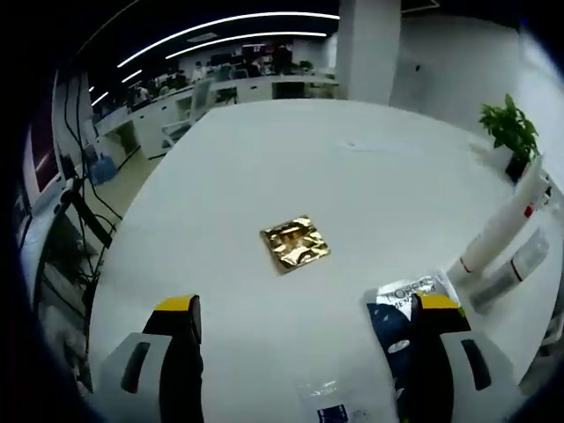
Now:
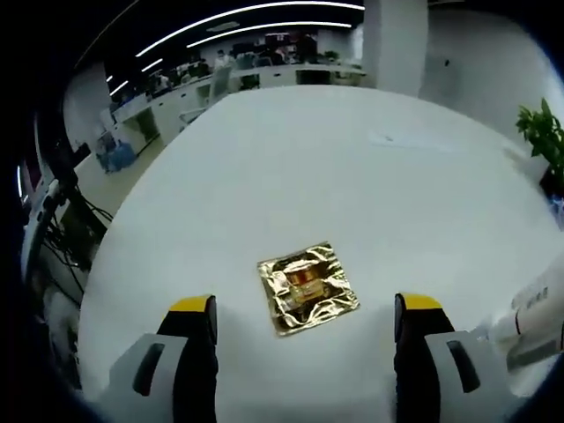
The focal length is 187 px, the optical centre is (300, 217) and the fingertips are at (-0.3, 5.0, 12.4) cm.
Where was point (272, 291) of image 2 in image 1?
[272, 246]
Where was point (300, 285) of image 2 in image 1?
[290, 241]
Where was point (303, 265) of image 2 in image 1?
[291, 230]
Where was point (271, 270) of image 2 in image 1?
[270, 235]
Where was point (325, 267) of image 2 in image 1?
[305, 229]
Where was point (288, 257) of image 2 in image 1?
[280, 226]
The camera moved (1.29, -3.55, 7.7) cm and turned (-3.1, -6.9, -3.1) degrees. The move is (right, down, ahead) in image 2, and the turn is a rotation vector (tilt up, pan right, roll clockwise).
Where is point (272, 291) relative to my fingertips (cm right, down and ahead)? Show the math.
Same point in image 1: (272, 246)
Lens distortion: small
Corrected for the turn = (272, 246) rotated by (3.1, 6.9, 3.1) degrees = (294, 235)
Shift in y = 235 - 291 = -56 px
Pixels from centre = 235 - 217 = 18 px
Depth = (focal length * move down - pixels from centre * move ahead) / shift = (187 * (-3.55) - 18 * 7.7) / (-56) = (-663.85 - 138.6) / (-56) = -802.45 / (-56) = 14.3 cm
Right of the camera ~ -2.2 cm
Down from the camera ~ 6.1 cm
From the fingertips = (right, down, depth) - fingertips = (-2.2, 6.1, 14.3) - (-0.3, 5.0, 12.4) = (-1.9, 1.1, 1.9) cm
If I closed now, would that point be between the fingertips? no
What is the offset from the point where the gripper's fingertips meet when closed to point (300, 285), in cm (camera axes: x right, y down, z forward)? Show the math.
Same point in image 1: (290, 241)
Lens distortion: small
Corrected for the turn = (290, 241) rotated by (3.1, 6.9, 3.1) degrees = (312, 231)
Shift in y = 231 - 285 = -54 px
Pixels from centre = 231 - 217 = 14 px
Depth = (focal length * move down - pixels from centre * move ahead) / shift = (187 * (-3.55) - 14 * 7.7) / (-54) = (-663.85 - 107.8) / (-54) = -771.65 / (-54) = 14.3 cm
Right of the camera ~ 0.1 cm
Down from the camera ~ 5.5 cm
From the fingertips = (right, down, depth) - fingertips = (0.1, 5.5, 14.3) - (-0.3, 5.0, 12.4) = (0.4, 0.5, 1.9) cm
If I closed now, would that point be between the fingertips? no
